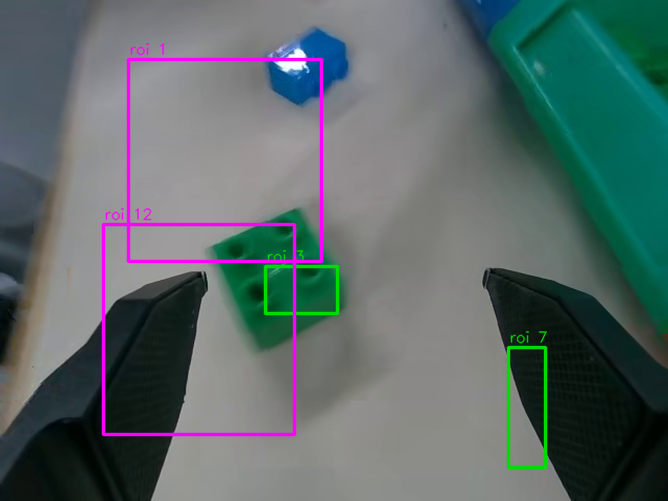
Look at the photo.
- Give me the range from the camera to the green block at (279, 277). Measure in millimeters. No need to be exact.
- Measured from the camera, the green block at (279, 277) is 133 millimeters away.
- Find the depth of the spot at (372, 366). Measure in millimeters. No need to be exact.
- The picture puts the spot at (372, 366) at a depth of 138 millimeters.
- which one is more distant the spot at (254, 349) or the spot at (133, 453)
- Measured from the camera, the farther of the spot at (254, 349) and the spot at (133, 453) is the spot at (254, 349).
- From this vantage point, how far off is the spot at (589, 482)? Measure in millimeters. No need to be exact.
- Relative to the camera, the spot at (589, 482) sits at a depth of 65 millimeters.
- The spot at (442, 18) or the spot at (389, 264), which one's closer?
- Comparing the spot at (389, 264) with the spot at (442, 18), the nearer to the camera is the spot at (389, 264).
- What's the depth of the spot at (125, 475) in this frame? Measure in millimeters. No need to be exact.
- The spot at (125, 475) appears at a camera distance of 62 millimeters.
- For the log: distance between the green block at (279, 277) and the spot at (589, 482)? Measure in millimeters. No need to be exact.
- Measured point to point, the green block at (279, 277) and the spot at (589, 482) are 94 millimeters apart.
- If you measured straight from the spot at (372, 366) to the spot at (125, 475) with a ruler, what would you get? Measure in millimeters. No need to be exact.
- The straight-line distance between the spot at (372, 366) and the spot at (125, 475) is 89 millimeters.
